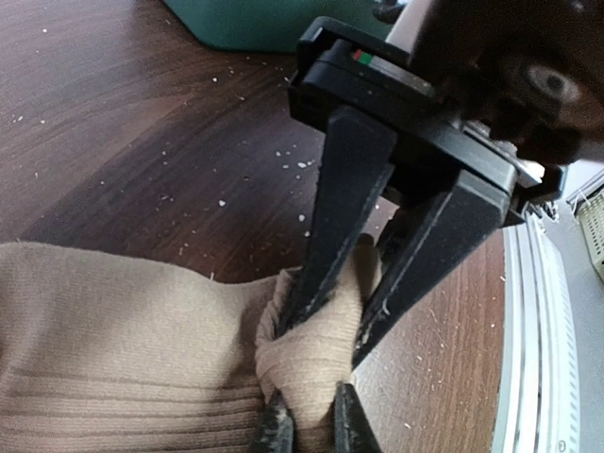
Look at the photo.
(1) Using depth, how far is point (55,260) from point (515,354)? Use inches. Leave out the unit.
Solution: 10.6
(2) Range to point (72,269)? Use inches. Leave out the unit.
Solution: 3.4
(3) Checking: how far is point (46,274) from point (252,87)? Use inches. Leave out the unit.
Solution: 7.2
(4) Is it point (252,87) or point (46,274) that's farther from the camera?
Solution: point (252,87)
